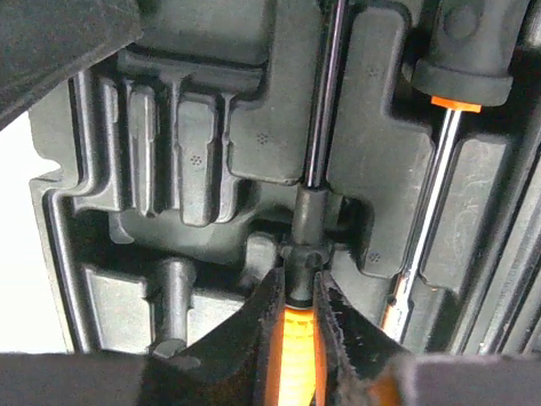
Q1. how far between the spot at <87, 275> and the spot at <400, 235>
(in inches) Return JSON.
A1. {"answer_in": 4.4}

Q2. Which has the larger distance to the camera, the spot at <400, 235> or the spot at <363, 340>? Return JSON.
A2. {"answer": "spot at <400, 235>"}

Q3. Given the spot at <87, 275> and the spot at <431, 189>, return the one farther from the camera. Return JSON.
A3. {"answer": "spot at <87, 275>"}

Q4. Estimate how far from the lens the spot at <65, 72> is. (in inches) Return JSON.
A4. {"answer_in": 4.6}

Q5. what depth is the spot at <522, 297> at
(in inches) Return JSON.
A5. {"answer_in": 5.2}

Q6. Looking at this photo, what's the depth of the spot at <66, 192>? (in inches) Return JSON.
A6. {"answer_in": 5.7}

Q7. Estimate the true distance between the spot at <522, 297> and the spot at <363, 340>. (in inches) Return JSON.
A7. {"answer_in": 3.0}

